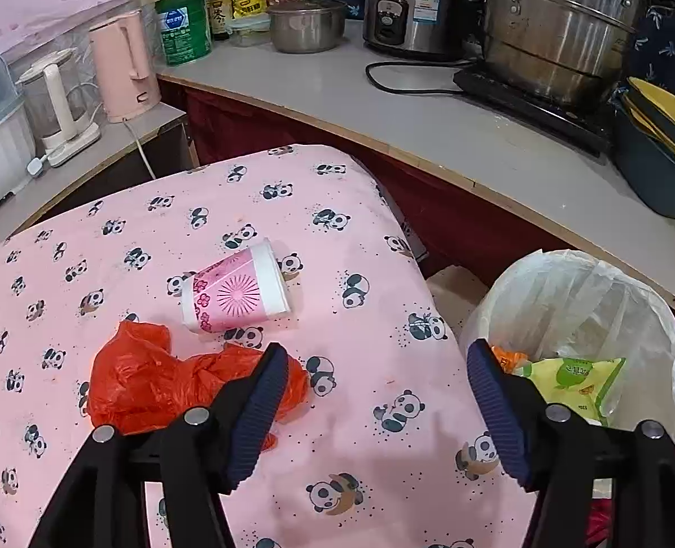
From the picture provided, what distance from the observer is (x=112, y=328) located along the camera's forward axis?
0.932 ft

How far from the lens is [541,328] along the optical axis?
378 millimetres

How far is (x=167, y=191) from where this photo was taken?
1.325 ft

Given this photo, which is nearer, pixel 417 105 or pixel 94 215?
pixel 94 215

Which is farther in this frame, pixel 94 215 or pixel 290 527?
pixel 94 215

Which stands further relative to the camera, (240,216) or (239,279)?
(240,216)

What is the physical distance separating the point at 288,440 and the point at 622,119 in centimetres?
57.1

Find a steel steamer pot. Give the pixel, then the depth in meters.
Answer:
(556,30), 0.322 meters

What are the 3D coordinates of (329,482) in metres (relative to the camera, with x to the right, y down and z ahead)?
(-0.009, 0.142, 0.205)

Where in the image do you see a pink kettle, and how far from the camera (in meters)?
(124,66), 0.537 meters

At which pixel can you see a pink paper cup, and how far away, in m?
[235, 292], 0.257 m

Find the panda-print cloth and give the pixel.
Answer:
(364, 486)

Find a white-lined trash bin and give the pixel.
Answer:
[652,334]

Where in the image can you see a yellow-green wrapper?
(581,376)

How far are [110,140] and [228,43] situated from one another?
1.440 feet

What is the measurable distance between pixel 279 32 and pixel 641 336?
0.846 metres

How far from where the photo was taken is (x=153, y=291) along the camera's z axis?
0.310 meters

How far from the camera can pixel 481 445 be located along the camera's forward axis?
20.8cm

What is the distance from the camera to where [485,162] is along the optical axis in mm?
379

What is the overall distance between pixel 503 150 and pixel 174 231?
420 mm

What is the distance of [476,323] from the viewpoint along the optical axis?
26.2cm

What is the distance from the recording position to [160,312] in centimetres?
29.5

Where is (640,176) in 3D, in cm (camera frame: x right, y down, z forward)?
(42.0, -13.3, 33.4)
